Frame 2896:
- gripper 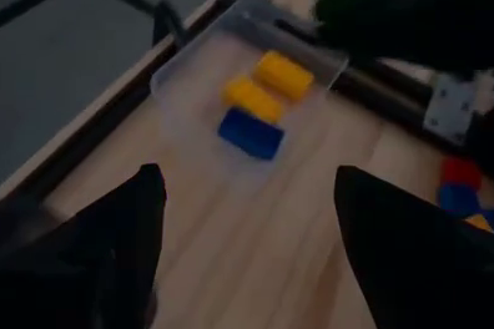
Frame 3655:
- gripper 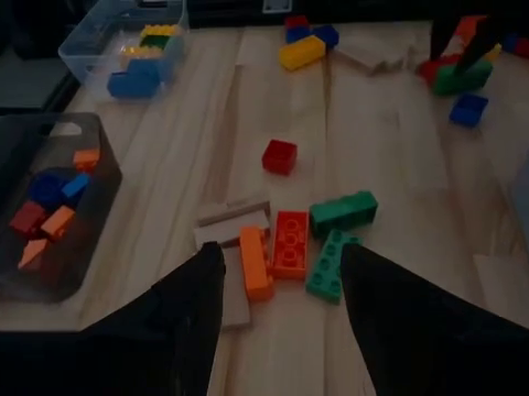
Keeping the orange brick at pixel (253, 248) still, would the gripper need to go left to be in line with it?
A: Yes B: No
A
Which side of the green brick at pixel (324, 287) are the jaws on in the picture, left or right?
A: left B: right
A
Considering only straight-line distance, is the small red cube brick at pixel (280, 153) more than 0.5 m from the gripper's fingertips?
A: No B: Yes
A
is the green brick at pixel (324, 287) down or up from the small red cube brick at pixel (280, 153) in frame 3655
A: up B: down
B
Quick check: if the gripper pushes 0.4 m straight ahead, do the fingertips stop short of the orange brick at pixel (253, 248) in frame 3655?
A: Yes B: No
B
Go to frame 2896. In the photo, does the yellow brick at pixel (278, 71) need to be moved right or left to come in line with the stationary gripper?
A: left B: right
A
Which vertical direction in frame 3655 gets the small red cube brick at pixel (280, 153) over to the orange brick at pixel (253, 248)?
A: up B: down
B
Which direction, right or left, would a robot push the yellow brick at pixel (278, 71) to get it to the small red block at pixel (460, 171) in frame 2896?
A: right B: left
A
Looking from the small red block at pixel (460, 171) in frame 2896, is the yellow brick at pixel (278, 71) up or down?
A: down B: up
B
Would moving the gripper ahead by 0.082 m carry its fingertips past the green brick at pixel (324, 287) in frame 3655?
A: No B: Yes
A
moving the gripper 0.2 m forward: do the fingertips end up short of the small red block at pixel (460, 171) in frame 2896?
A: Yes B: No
A
